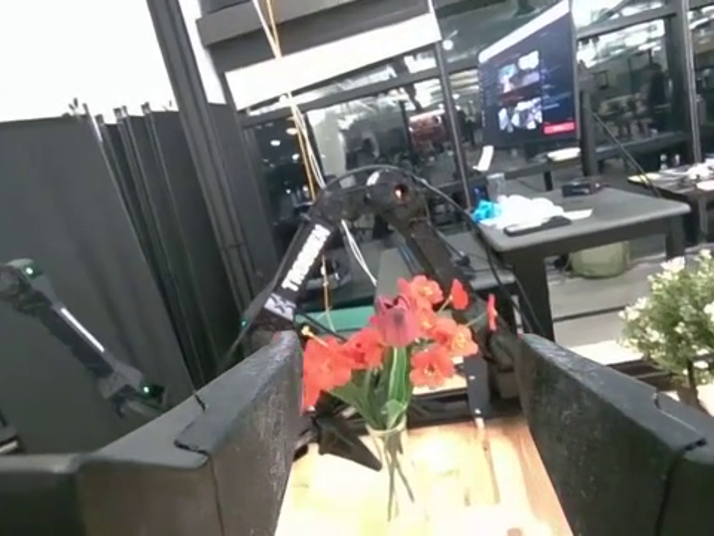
| closest between the point at x=8, y=197 and the point at x=95, y=54 | The point at x=8, y=197 |
| the point at x=17, y=320 z-depth | 2.0 m |
| the point at x=304, y=76 z-depth | 3.5 m |
| less depth (the point at x=87, y=122 vs the point at x=320, y=26) | The point at x=87, y=122 |
| depth of the point at x=98, y=57 | 2.6 m |
| measured distance the point at x=320, y=26 to the point at x=87, y=122 | 1.7 m |
| point-to-point distance the point at x=8, y=197–the point at x=95, y=54 | 1.0 m |
